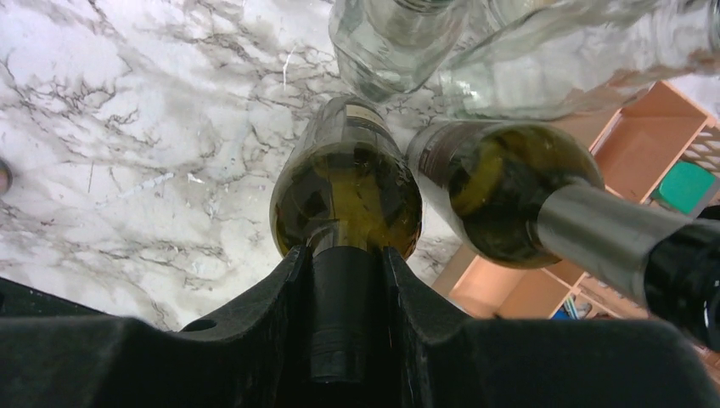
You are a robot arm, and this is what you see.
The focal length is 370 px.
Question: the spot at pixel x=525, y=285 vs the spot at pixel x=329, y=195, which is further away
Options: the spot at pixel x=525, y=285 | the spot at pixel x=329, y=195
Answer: the spot at pixel x=525, y=285

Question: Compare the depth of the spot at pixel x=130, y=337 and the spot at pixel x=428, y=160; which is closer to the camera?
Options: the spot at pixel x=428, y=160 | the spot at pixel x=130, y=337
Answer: the spot at pixel x=130, y=337

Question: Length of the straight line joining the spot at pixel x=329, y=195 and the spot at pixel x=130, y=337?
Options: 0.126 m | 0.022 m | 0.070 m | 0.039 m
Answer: 0.126 m

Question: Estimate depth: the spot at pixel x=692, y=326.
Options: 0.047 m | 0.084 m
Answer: 0.084 m

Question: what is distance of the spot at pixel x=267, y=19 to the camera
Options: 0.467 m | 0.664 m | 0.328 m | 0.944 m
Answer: 0.328 m

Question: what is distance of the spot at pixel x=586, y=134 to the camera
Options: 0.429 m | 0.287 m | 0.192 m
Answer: 0.287 m

